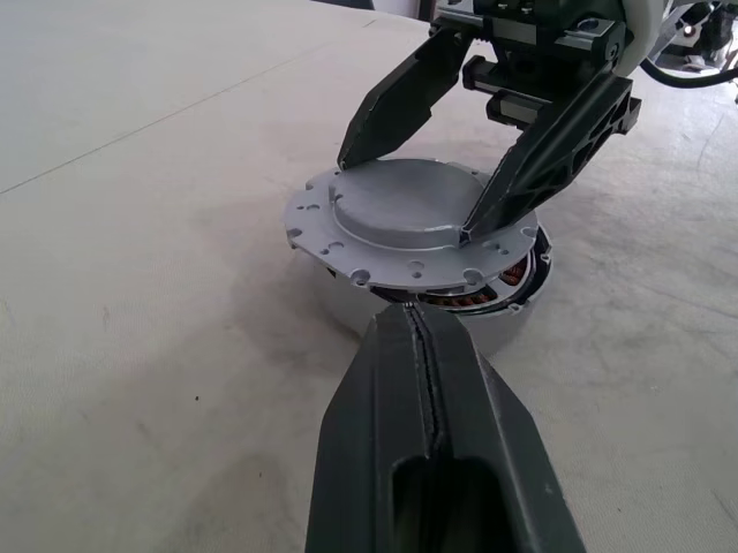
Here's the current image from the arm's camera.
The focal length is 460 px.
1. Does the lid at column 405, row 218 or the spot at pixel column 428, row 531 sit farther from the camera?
lid at column 405, row 218
